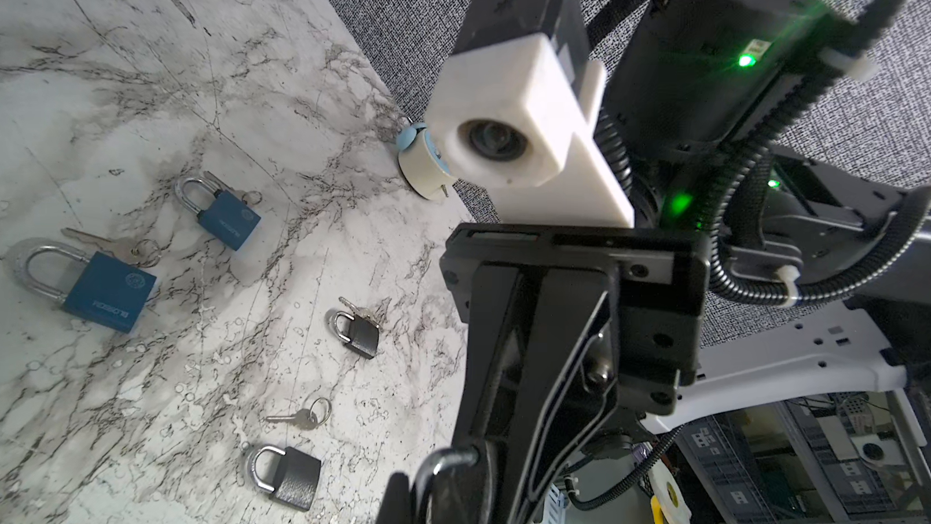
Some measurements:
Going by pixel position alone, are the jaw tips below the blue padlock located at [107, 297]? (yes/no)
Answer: yes
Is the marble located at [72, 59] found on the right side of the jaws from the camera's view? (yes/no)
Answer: no
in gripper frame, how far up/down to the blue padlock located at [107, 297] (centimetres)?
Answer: down: 2.5 centimetres
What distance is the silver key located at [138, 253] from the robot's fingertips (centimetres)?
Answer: 25.6 centimetres
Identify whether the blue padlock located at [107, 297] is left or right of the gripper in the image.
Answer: left
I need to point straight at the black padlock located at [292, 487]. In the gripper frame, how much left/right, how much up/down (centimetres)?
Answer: left: 8.0 centimetres, down: 14.8 centimetres
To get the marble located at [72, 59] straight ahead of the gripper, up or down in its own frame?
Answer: up
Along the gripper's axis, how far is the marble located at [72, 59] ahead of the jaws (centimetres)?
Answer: 25.6 centimetres
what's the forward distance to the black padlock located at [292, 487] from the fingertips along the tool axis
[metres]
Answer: 0.112 metres
